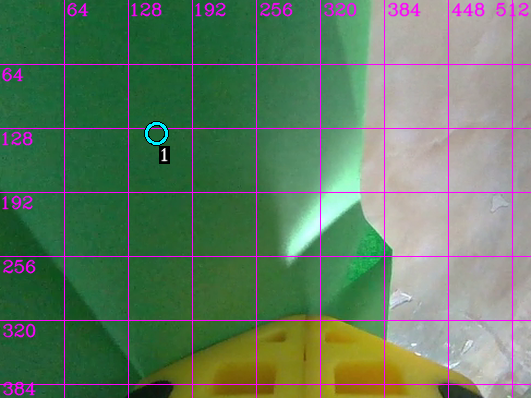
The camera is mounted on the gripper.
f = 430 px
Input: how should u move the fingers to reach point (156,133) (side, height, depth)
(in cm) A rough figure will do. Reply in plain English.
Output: To touch point (156,133), the robot must shift its gripper 2 centimeters left, 5 centimeters up and 2 centimeters back.
